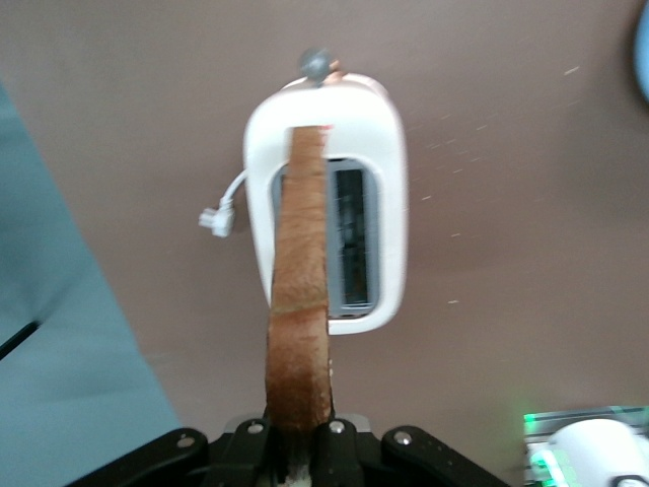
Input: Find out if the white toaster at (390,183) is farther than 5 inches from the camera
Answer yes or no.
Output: Yes
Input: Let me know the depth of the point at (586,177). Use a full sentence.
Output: The estimated depth of the point at (586,177) from the camera is 18.1 inches.
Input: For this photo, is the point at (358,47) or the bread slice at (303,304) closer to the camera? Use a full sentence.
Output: Of the point at (358,47) and the bread slice at (303,304), the camera is closer to the bread slice at (303,304).
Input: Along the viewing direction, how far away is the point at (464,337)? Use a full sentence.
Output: The distance from the camera to the point at (464,337) is 22.3 inches.
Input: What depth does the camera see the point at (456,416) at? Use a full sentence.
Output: In this image, the depth of the point at (456,416) is roughly 25.0 inches.
